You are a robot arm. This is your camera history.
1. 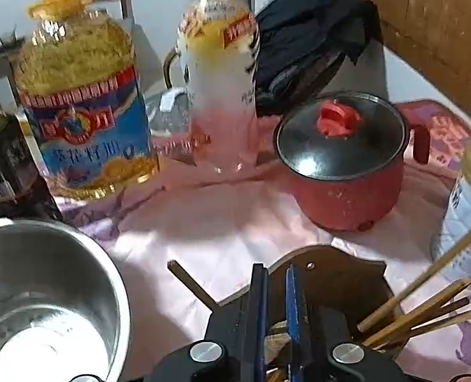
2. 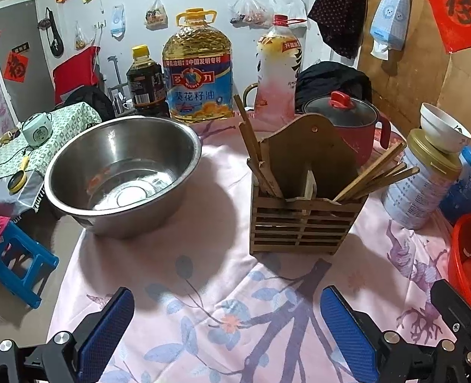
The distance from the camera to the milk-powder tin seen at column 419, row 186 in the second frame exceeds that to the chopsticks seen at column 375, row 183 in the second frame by 9.5 cm.
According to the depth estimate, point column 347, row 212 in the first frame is 47.1 cm from the camera.
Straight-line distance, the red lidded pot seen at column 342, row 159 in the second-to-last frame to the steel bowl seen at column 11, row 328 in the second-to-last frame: 46.1 cm.
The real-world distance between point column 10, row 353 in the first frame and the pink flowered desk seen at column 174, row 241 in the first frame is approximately 27.2 cm.
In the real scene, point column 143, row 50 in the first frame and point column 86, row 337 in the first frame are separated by 234.7 cm, point to point.
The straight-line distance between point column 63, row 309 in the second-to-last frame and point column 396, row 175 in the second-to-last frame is 44.8 cm.
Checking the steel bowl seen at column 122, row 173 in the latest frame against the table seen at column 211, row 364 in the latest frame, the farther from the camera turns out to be the steel bowl.
